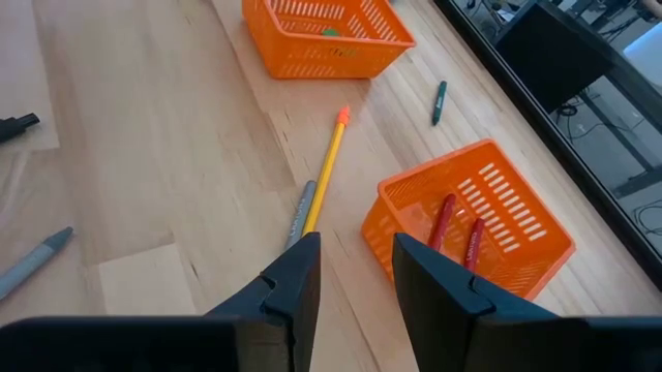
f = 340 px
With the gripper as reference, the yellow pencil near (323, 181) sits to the left.
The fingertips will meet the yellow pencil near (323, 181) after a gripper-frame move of 1.6 cm to the left, 3.2 cm down and 15.4 cm forward.
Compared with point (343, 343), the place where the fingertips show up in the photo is higher.
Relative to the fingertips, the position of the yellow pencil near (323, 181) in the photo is higher.
